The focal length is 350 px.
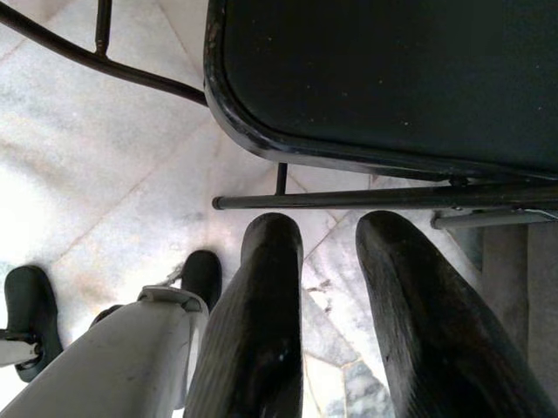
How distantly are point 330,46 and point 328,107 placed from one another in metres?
0.051

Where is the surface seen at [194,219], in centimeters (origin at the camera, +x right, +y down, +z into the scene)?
(-15.5, 2.4, 64.5)

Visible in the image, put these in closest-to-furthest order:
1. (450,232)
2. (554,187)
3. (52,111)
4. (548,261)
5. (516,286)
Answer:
(554,187) < (548,261) < (516,286) < (52,111) < (450,232)

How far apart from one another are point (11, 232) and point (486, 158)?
724mm

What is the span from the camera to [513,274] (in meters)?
0.555

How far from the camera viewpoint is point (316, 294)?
2.206 feet

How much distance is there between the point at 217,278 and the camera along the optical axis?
62.9 centimetres

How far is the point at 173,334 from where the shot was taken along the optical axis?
0.849ft

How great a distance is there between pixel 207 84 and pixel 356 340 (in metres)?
0.571

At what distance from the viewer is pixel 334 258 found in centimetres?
67.8

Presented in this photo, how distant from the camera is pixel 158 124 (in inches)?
25.12

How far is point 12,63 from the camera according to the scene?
615mm

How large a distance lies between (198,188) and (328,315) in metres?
0.344

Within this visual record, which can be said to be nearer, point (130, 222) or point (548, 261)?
point (548, 261)

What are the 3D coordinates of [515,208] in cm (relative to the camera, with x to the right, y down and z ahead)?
(19.1, 0.1, 28.2)

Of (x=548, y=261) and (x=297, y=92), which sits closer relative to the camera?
(x=297, y=92)

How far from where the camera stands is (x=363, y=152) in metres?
0.287
